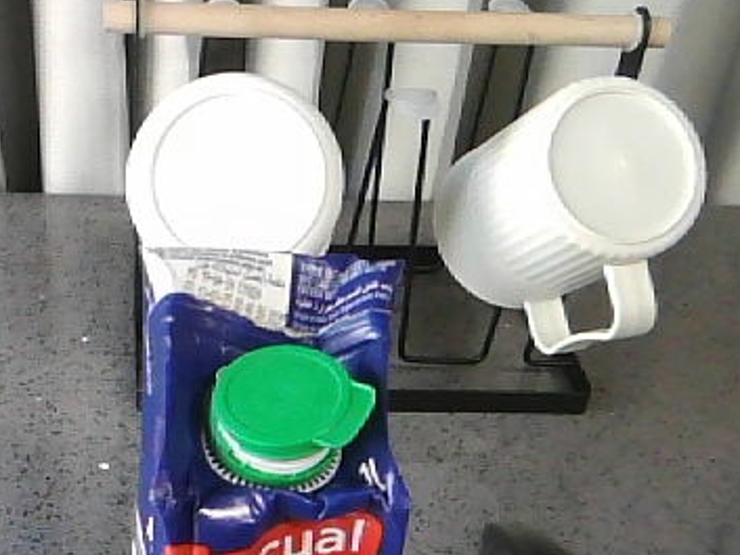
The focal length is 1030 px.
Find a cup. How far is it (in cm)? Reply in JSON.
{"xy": [590, 187], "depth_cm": 40.4}
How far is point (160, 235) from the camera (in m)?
0.39
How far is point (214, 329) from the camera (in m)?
0.23
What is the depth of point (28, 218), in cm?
61.5
